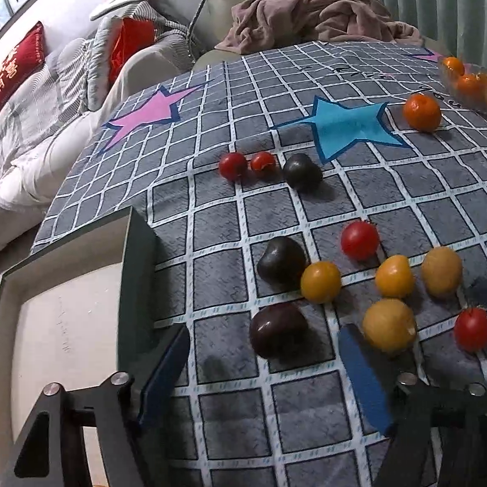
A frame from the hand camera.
Prompt: To tow the big orange at (423, 115) farther from the dark purple fruit at (278, 329), which way should the robot drag it, right or left?
[A] right
[B] left
Response: A

Prompt: If you numbered the yellow fruit at (388, 323) and the dark purple fruit at (278, 329) from left to right, which would get number 1: the yellow fruit at (388, 323) or the dark purple fruit at (278, 329)?
[A] the dark purple fruit
[B] the yellow fruit
Response: A

Prompt: To tow the big orange at (423, 115) closer to the centre of the photo, which side of it should the rope be tied to, left or right?
[A] left
[B] right
Response: A

Prompt: Would the big orange at (423, 115) need a longer hook than the yellow fruit at (388, 323) to pull it in to the camera?
[A] no
[B] yes
Response: B

Prompt: Dragging both straight at the camera, does the yellow fruit at (388, 323) reach it after the big orange at (423, 115)?
[A] yes
[B] no
Response: B

